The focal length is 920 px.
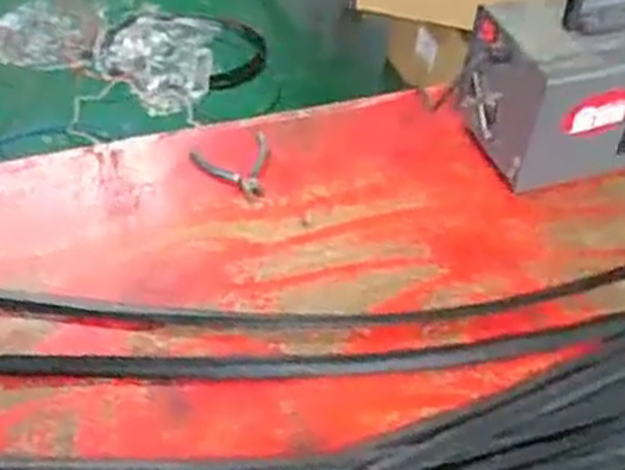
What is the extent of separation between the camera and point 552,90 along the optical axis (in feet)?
3.457

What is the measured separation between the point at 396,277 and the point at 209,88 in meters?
1.534

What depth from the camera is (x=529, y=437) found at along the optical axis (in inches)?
34.54

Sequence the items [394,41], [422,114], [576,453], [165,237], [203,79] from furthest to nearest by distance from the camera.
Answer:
[394,41], [203,79], [422,114], [165,237], [576,453]

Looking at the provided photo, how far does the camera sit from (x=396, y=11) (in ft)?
7.172

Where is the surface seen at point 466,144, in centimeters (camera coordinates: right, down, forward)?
(19.3, -11.3, 116.7)

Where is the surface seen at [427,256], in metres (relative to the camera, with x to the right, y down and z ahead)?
(0.129, 0.025, 1.047)

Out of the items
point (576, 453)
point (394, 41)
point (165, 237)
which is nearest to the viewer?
point (576, 453)

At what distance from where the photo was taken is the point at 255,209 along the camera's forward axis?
1.061 metres

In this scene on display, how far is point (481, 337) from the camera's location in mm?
985

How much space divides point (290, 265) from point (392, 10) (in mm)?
1324

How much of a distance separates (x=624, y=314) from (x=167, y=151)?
55.6 cm

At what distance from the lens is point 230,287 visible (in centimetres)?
97.4

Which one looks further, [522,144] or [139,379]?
[522,144]

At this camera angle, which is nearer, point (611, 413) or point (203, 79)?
point (611, 413)

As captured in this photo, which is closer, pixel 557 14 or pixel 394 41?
pixel 557 14

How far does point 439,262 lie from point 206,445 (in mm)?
352

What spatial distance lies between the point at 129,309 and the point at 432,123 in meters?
0.473

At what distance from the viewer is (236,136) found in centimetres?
113.8

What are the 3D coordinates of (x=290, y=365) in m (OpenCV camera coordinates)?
(-0.023, 0.130, 0.917)

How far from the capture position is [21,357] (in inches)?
35.05

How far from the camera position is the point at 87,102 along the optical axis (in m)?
2.355

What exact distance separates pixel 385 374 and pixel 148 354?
23.8 cm
